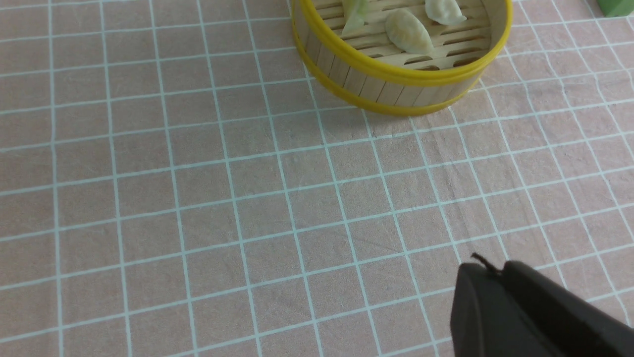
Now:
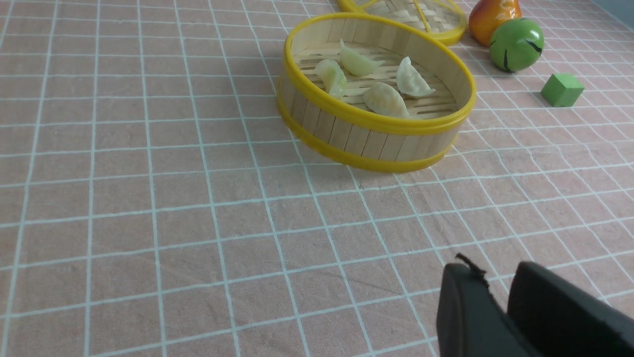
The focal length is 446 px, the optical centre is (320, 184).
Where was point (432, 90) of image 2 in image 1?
[463, 18]
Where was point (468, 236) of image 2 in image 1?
[475, 189]
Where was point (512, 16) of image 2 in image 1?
out of view
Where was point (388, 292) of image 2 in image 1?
[388, 250]
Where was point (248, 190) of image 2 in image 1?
[261, 143]
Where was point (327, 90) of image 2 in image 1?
[344, 22]
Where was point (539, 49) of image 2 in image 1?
out of view
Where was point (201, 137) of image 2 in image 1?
[213, 79]
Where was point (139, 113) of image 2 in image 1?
[149, 50]
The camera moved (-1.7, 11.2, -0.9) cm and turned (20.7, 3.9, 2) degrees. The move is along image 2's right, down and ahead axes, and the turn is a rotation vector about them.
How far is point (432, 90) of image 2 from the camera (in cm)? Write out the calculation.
In image 1: (463, 18)
Lens distortion: small
Without the rotation = (463, 18) rotated by (-20.7, -3.9, -2) degrees = (419, 184)
Parallax in y = 184 - 90 = 94 px
Pixels from centre = 184 - 184 = 0 px
Depth = (focal length × move down - pixels from centre × move ahead) / parallax = (446 × 11.2 - 0 × (-0.9)) / 94 = (4995.2 - 0) / 94 = 4995.2 / 94 = 53.1 cm
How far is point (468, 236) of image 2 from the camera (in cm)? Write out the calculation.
In image 1: (475, 189)
Lens distortion: small
Without the rotation = (475, 189) rotated by (-20.7, -3.9, -2) degrees = (454, 351)
Parallax in y = 351 - 236 = 115 px
Pixels from centre = 351 - 184 = 167 px
Depth = (focal length × move down - pixels from centre × move ahead) / parallax = (446 × 11.2 - 167 × (-0.9)) / 115 = (4995.2 - (-150.3)) / 115 = 5145.5 / 115 = 44.7 cm
